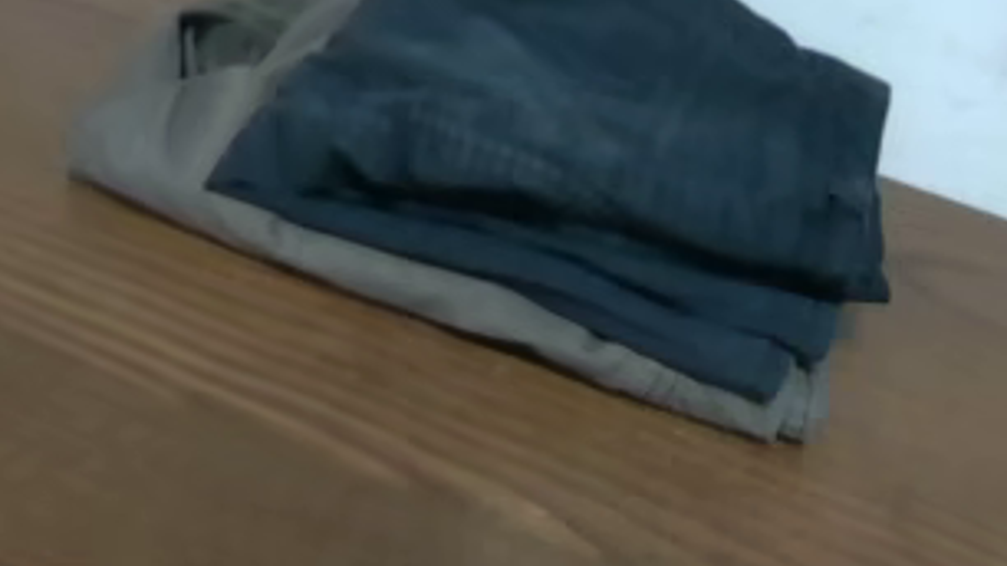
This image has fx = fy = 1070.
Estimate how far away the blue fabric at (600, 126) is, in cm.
42.4
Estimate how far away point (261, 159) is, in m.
0.38
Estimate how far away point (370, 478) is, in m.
0.33
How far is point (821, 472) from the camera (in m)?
0.38
